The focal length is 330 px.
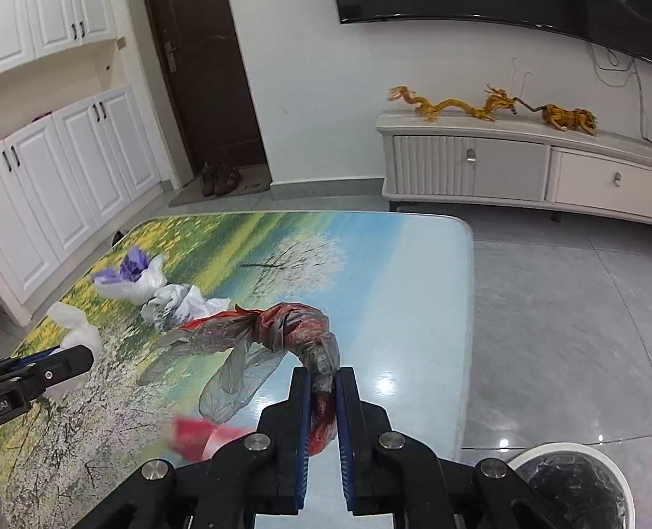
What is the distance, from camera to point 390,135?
1.073 metres

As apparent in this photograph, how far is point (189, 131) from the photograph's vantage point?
2249 millimetres

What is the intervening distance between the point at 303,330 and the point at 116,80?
8.723 ft

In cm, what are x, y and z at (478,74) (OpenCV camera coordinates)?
(60.8, -77.9, 106.9)

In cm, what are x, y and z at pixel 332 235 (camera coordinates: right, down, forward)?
(0.8, -3.5, 40.0)

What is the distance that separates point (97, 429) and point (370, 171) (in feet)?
4.807

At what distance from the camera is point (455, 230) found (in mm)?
369

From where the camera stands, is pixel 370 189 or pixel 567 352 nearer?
pixel 567 352

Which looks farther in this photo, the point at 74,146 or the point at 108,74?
the point at 108,74

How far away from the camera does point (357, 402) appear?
97mm

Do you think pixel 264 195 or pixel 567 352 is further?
pixel 264 195

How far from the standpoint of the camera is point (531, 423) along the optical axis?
560 mm

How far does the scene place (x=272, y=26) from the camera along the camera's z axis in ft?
3.807

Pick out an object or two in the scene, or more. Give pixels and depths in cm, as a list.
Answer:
- blurred red-white scrap (203, 436): 20.6 cm
- table (381, 264): 33.8 cm

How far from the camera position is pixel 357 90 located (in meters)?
1.269

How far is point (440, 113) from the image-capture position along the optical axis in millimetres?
1155

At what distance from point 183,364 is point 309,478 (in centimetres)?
15.9

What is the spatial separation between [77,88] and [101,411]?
2.515m
